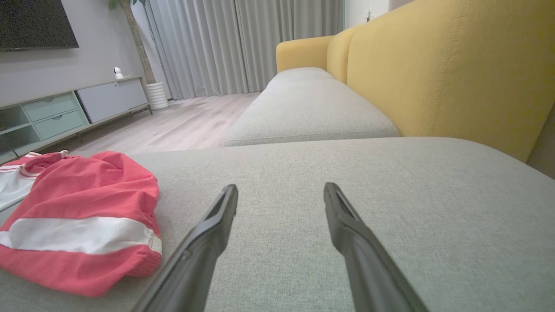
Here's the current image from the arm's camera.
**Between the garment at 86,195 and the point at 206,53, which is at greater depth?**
Looks like the point at 206,53.

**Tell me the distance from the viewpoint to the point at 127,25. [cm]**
Somewhere near 284.7 cm.

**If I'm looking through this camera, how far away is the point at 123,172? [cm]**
The camera is 26.0 cm from the point at 123,172.

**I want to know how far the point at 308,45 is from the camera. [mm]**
The point at 308,45 sits about 2500 mm away.

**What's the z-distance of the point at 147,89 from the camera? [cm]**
Depth: 279.7 cm.

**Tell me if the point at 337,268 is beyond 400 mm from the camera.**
nope

